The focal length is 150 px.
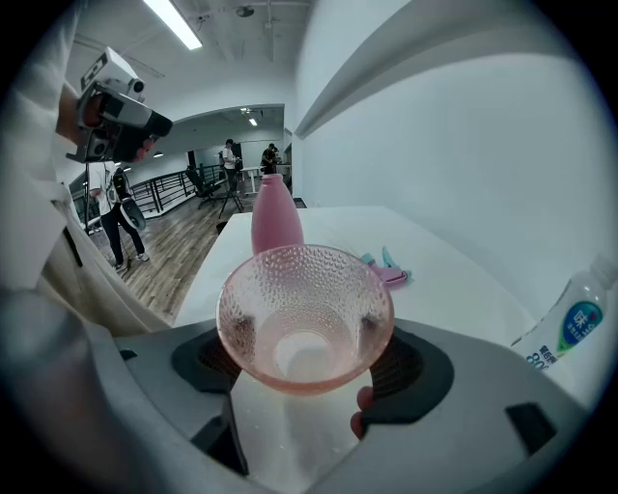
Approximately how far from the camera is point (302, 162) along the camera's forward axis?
2890 millimetres

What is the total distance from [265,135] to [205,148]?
90.69 inches

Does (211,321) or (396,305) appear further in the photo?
(396,305)

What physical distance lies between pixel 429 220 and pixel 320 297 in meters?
0.54

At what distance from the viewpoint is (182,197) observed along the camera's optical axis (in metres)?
3.90

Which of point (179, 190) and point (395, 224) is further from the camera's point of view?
point (179, 190)

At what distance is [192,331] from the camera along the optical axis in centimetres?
5.1

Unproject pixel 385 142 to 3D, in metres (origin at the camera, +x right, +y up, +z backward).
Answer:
(0.380, 0.487, -0.558)

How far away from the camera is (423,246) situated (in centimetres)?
32.0

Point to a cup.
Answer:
[303, 313]

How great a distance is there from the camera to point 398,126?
0.46m

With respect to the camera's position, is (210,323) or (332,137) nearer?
(210,323)

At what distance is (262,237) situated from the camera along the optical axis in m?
0.20

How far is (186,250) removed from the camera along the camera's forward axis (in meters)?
1.69

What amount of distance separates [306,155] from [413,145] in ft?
7.81

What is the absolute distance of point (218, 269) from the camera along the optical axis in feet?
0.82

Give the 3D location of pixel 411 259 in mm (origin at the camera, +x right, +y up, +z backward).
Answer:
(229, -30, -274)

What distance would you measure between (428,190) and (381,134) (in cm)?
39.3
